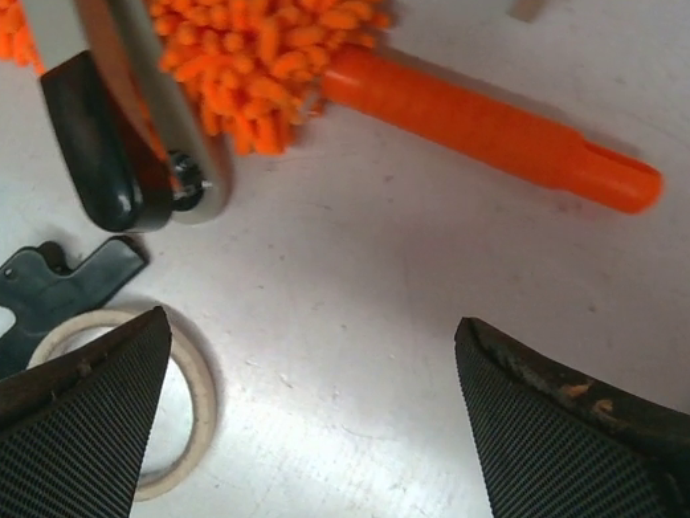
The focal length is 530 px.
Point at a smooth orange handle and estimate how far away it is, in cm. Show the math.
Position in the image: (547, 153)
Edge pixels: (330, 66), (657, 197)
Size in the image = √((657 − 330)² + (197 − 66)²) = 352 px
Real size ≈ 13.5 cm
Depth = focal length × real size ÷ size in the image = 530 × 13.5 ÷ 352 = 20.3 cm
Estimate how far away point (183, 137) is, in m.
0.229
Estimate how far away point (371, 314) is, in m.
0.238
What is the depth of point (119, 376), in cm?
11.4
